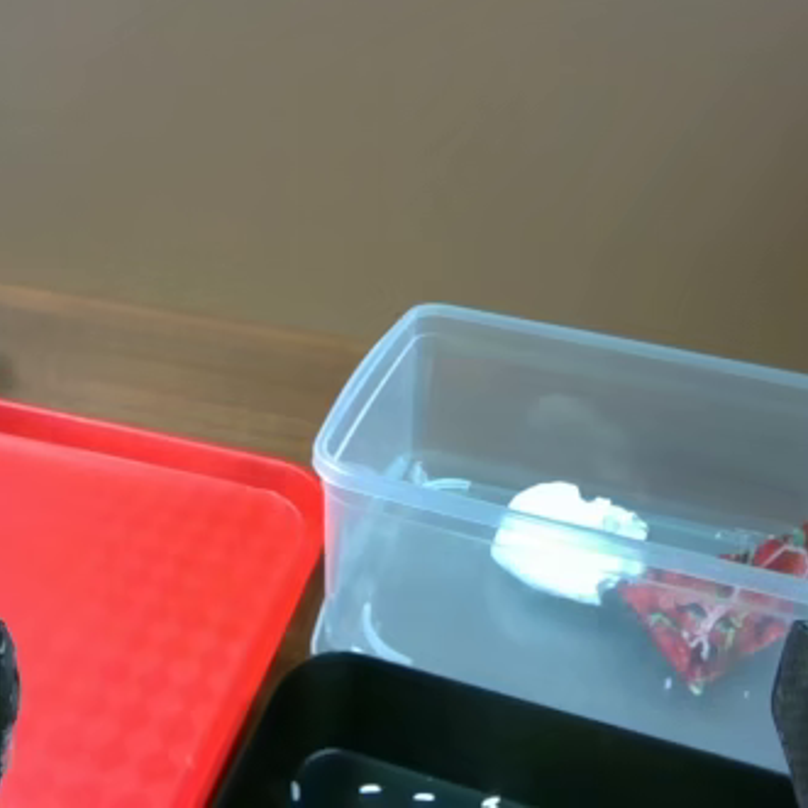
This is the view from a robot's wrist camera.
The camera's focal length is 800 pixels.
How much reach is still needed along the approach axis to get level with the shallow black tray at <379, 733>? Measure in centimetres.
13.6 centimetres
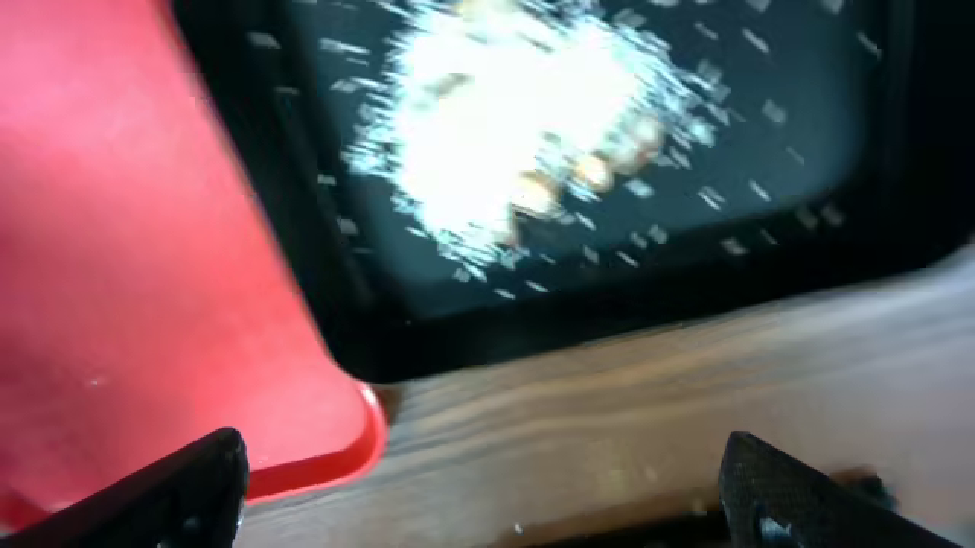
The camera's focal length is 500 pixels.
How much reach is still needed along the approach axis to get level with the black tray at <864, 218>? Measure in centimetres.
14.0 centimetres
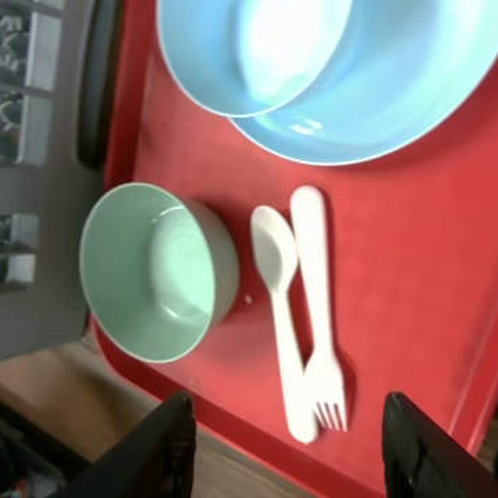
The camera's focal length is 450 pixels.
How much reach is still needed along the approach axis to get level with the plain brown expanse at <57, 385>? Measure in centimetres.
26.8 centimetres
